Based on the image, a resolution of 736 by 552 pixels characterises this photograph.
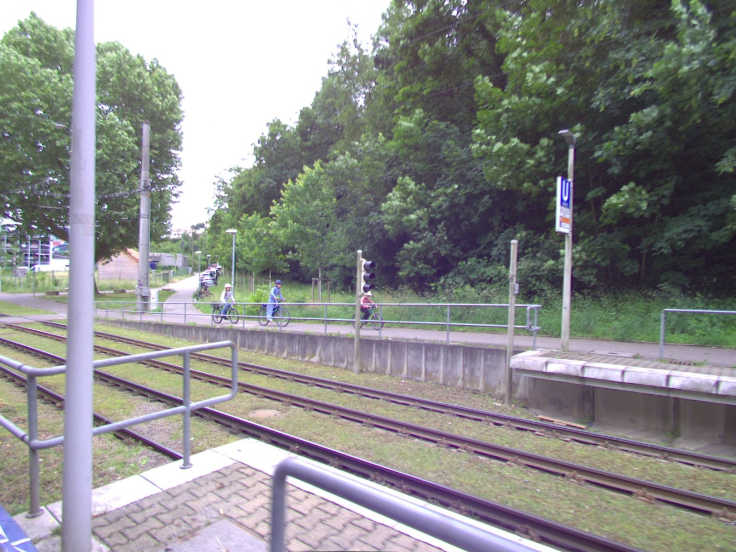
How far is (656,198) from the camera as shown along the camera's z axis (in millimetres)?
11997

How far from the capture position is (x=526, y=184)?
48.0 feet

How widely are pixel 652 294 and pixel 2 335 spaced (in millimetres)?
25545

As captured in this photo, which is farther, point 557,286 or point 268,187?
point 268,187

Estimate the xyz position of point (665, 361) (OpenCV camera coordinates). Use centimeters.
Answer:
(539, 151, 860)

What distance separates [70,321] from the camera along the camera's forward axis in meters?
24.2

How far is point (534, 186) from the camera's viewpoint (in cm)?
1379

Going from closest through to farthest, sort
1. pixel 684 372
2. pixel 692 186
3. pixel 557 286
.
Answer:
pixel 684 372, pixel 692 186, pixel 557 286

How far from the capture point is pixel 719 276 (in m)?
14.3

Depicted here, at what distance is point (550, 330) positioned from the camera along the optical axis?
12132 millimetres

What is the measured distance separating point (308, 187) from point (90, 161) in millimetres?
19494

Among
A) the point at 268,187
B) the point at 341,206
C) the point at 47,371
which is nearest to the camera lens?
the point at 47,371

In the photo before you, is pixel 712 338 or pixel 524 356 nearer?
pixel 524 356

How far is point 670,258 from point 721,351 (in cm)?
511

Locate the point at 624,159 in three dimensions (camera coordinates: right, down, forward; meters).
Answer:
(6.39, -2.83, 11.75)

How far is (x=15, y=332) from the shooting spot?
2056 centimetres

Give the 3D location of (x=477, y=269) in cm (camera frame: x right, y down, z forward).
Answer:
(386, -23, 1645)

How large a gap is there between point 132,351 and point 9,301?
98.7 ft

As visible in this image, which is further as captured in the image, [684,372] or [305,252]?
[305,252]

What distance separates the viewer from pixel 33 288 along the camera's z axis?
45.4 metres

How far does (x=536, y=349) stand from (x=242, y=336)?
9.70 m

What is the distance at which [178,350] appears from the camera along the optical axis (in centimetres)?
1599

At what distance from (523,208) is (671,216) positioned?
181 inches
